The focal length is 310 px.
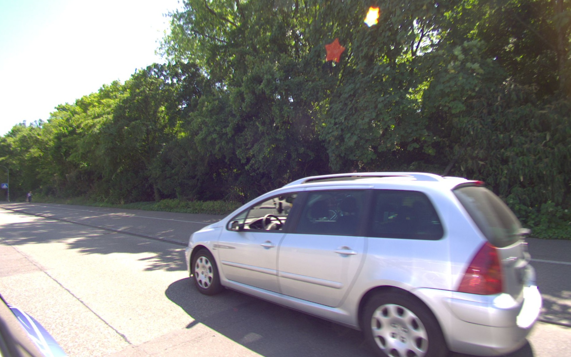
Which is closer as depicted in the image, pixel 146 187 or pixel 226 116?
pixel 226 116

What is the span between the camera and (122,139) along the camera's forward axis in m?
23.5

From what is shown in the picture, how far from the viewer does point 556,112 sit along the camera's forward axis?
24.3 ft

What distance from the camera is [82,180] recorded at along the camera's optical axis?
31847mm

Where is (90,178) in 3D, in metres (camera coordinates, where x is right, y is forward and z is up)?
(-20.52, 31.86, -0.01)

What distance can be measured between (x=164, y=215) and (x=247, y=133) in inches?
183

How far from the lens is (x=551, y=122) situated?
7.68 meters

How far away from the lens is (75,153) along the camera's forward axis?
33.0 m

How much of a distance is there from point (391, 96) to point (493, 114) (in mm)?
2519

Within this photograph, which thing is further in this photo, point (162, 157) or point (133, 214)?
point (162, 157)

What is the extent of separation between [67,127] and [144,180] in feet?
58.1

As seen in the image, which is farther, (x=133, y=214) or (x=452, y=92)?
(x=133, y=214)

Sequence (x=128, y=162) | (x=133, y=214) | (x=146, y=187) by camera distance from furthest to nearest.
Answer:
(x=128, y=162) > (x=146, y=187) > (x=133, y=214)

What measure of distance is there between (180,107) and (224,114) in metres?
9.70

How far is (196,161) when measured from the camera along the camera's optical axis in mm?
17359

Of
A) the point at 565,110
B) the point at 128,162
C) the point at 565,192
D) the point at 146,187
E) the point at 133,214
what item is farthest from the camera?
the point at 128,162

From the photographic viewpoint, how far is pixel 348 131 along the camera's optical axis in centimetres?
916

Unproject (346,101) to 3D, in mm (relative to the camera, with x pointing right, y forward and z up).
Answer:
(1883, 9488, 2321)

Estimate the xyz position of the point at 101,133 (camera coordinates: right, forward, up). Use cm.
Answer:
(-1416, 2335, 336)

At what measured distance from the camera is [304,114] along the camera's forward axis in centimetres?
1297

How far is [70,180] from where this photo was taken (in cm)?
3418

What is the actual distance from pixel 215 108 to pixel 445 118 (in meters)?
8.81

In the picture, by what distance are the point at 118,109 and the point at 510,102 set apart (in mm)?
22493
